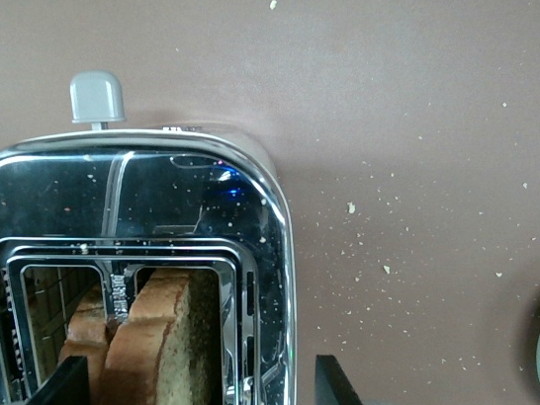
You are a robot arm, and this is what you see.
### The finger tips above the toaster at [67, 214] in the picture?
no

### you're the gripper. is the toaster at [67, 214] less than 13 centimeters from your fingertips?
yes

